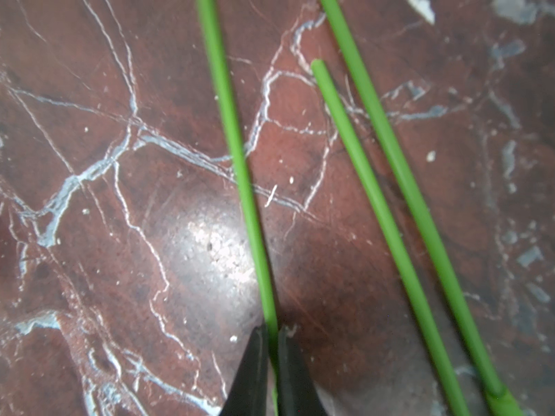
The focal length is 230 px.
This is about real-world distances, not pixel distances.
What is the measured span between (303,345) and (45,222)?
0.139m

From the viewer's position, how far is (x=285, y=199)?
9.4cm

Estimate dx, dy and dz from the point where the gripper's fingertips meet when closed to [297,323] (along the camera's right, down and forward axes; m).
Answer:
(0.011, -0.005, 0.002)

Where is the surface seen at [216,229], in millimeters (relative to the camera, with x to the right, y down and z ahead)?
(-26, 8, 100)

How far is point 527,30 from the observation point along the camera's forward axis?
76 mm

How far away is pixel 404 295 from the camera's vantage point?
3.52 inches

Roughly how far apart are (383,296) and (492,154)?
2.30 inches

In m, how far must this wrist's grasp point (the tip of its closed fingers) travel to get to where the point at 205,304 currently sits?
0.032

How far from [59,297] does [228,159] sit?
114 mm

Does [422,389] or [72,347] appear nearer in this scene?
[422,389]

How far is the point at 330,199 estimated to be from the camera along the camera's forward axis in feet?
0.298

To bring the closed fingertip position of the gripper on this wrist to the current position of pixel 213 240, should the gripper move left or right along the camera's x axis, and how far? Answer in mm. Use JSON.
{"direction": "left", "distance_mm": 25}

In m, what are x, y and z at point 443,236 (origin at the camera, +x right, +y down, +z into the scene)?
(0.059, 0.009, 0.085)

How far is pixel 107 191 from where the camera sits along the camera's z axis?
0.108 meters

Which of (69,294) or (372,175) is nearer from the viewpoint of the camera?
(372,175)

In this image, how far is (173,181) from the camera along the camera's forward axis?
0.102 meters

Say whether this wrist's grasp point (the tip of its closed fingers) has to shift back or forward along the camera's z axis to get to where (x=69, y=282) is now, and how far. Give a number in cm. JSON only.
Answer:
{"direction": "forward", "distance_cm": 2.1}

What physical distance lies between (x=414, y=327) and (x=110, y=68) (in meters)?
0.162

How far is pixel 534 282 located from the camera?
0.082 m

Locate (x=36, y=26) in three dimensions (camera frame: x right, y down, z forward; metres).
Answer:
(-0.115, -0.081, 0.107)

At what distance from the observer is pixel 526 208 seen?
3.16 inches

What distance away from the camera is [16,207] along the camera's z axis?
119mm

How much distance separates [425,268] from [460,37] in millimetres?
74

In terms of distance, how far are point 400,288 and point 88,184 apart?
0.144 m

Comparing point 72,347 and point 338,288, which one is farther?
point 72,347
